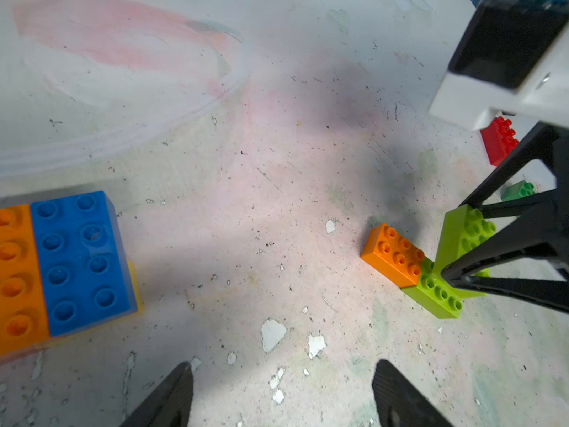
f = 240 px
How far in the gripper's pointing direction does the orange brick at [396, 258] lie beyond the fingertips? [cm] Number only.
10.6
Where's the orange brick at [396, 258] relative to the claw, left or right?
right
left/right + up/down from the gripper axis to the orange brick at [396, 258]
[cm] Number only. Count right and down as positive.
9.5, 2.4
